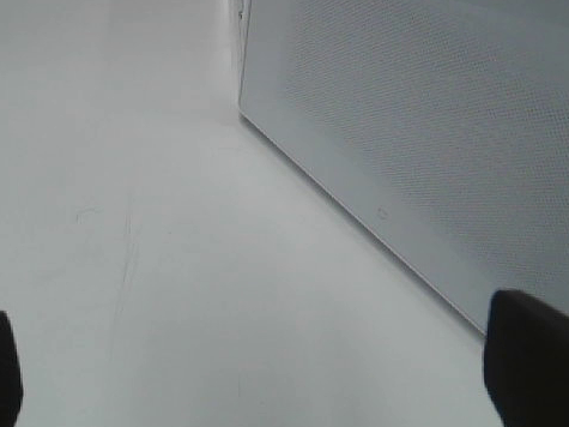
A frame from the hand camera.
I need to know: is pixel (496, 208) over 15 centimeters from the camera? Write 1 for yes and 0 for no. 1
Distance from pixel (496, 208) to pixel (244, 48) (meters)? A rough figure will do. 0.25
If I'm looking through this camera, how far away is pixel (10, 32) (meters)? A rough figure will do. 0.60
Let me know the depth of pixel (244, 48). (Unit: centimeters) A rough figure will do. 49
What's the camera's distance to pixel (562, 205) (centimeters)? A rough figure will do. 33
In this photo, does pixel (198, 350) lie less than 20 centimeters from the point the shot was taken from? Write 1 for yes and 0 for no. 0
